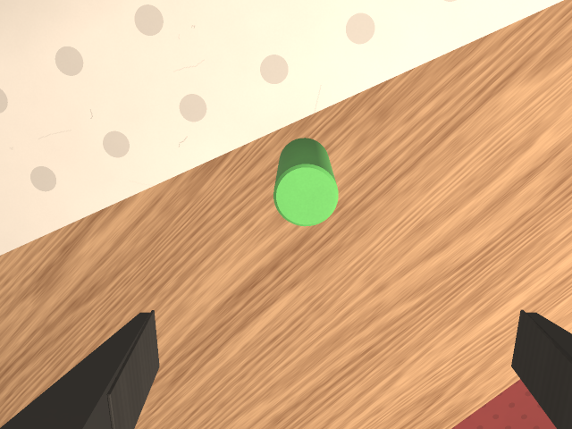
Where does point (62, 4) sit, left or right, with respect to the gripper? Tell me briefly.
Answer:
Left, no doubt.
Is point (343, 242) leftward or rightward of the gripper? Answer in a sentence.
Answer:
The answer is right.
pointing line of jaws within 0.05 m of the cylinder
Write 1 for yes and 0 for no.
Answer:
1
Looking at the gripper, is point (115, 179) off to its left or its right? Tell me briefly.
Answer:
Left, that's it.
